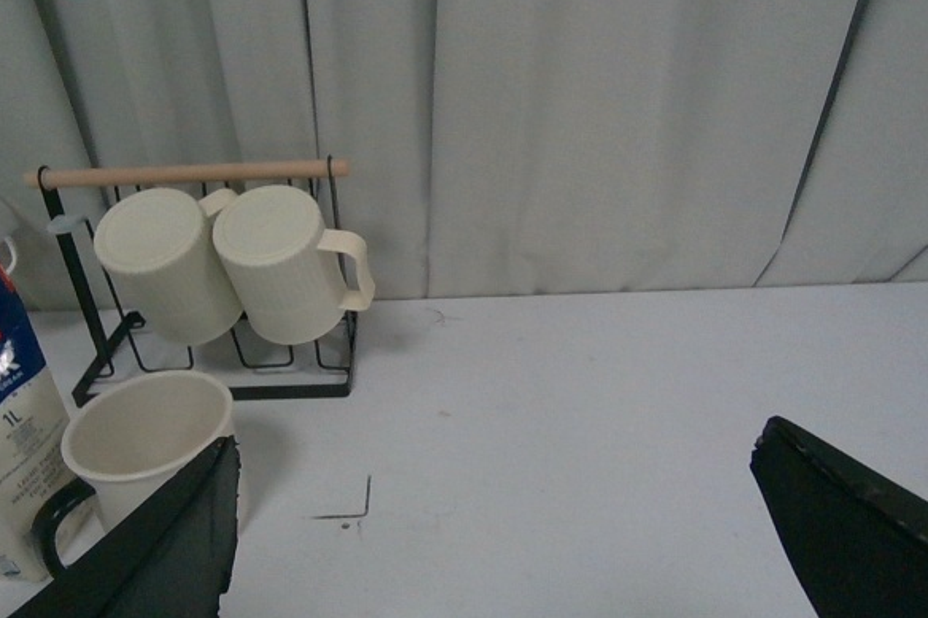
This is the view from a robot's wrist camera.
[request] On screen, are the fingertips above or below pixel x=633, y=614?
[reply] above
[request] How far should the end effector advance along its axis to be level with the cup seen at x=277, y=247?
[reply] 30.1 cm
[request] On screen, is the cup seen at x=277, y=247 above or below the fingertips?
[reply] above
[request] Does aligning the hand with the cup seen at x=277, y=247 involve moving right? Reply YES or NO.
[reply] NO
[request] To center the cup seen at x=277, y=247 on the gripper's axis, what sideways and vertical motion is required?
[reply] left: 10.3 cm; down: 10.9 cm
